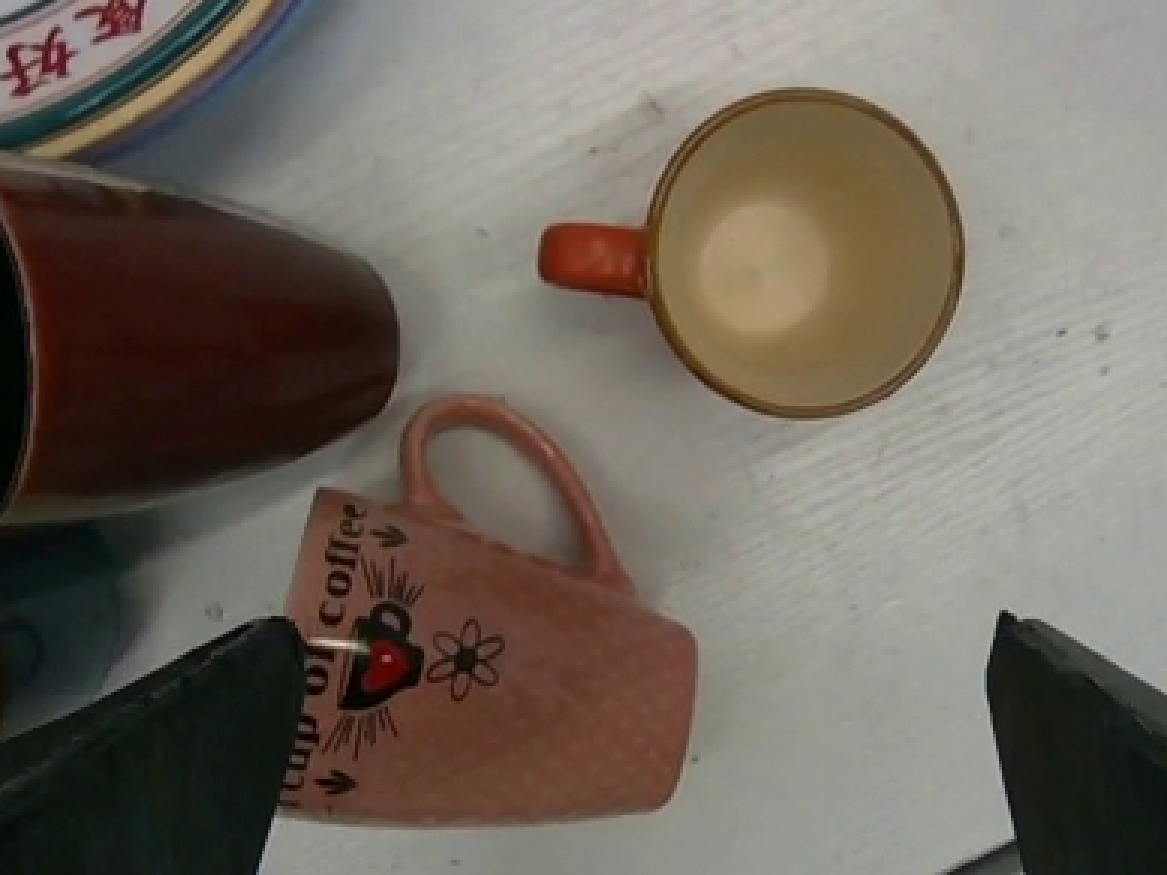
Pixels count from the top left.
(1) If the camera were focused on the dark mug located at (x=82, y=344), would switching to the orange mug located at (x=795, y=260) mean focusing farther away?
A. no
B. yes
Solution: B
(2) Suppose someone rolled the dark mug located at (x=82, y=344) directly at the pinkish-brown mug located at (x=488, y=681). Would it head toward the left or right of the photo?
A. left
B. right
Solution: B
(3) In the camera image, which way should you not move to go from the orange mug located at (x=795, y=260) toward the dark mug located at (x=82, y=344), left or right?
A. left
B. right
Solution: B
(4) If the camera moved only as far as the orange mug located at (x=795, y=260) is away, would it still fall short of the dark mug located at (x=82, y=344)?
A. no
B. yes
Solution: A
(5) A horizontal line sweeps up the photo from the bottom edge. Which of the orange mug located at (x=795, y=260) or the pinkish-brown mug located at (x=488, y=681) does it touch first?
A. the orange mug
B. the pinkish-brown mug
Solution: B
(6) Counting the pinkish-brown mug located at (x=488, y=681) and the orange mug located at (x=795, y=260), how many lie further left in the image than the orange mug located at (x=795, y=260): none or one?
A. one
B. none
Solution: A
